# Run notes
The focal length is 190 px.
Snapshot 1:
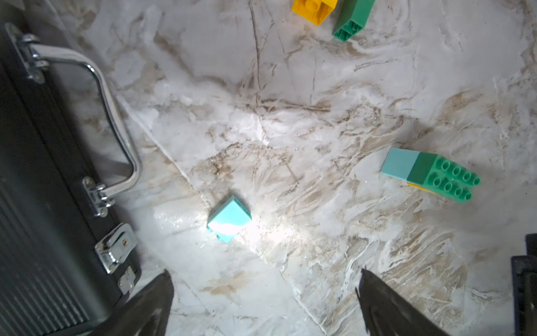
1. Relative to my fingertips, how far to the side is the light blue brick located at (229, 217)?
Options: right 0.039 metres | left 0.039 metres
left 0.039 metres
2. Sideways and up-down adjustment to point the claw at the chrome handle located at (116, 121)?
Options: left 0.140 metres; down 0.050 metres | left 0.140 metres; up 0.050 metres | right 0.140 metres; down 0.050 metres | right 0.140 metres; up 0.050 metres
left 0.140 metres; up 0.050 metres
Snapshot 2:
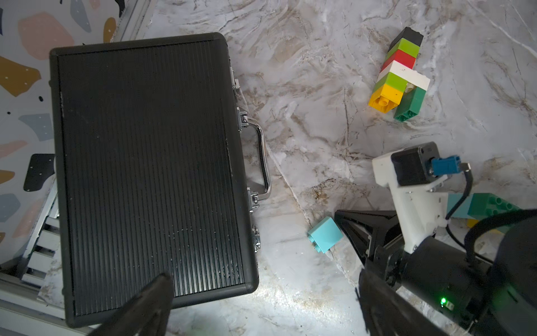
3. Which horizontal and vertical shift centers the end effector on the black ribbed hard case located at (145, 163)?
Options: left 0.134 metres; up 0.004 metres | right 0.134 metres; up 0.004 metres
left 0.134 metres; up 0.004 metres
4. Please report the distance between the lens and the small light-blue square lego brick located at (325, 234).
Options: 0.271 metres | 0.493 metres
0.271 metres
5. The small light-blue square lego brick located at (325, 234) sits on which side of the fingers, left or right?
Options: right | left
right
